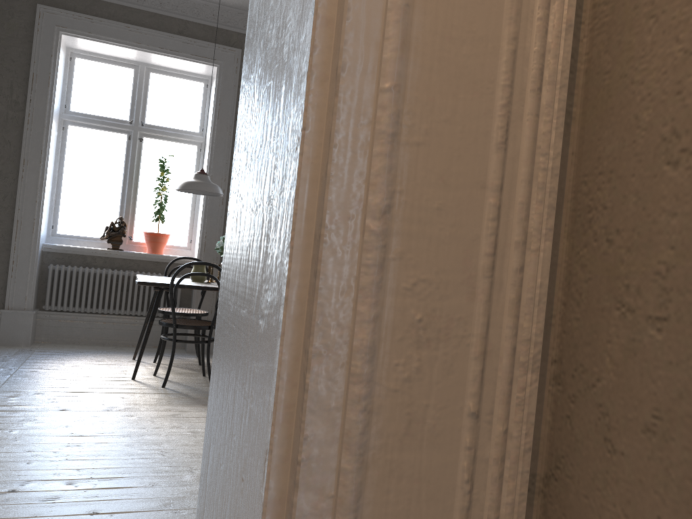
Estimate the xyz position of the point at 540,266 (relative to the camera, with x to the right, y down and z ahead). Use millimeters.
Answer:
(138, 6, 487)

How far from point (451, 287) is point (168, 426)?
10.7ft

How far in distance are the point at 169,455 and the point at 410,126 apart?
2.85 m

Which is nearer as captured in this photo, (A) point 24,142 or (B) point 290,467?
(B) point 290,467

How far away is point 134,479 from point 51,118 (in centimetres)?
393

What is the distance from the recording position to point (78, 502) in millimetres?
2287

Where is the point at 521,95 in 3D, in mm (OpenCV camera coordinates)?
(120, -132, 482)

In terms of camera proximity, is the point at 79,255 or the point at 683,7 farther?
the point at 79,255

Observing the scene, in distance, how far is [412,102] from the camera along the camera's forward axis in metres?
0.45

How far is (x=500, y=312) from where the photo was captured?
481 mm

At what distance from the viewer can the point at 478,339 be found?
471 mm

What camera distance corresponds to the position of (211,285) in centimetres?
469

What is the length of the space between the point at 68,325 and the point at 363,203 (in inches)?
231

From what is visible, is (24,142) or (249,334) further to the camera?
(24,142)

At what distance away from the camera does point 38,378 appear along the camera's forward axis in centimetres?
413

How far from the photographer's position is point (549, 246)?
0.49 metres

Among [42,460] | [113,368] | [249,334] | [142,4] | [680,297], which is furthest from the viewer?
[142,4]

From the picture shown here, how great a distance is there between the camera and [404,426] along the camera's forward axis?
45cm

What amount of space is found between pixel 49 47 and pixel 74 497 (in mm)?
4357

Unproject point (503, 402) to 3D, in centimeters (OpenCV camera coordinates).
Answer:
(11, 11, 48)

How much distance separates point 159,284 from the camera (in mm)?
4389

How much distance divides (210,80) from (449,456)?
6.23 m

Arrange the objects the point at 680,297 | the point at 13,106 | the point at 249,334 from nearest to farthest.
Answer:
1. the point at 680,297
2. the point at 249,334
3. the point at 13,106
